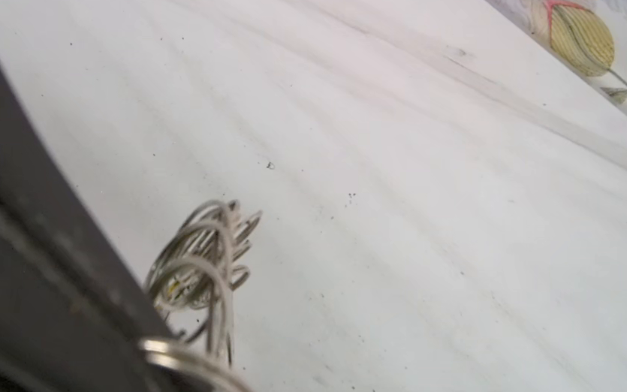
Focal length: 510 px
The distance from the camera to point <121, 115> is 263 millimetres.
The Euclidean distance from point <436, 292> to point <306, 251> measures 74 millimetres.
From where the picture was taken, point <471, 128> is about 373 millimetres away.
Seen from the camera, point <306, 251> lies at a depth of 271 millimetres.
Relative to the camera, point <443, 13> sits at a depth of 435 millimetres.
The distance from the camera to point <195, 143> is 275 millimetres.
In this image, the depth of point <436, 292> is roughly 292 millimetres.
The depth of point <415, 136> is 348 millimetres.
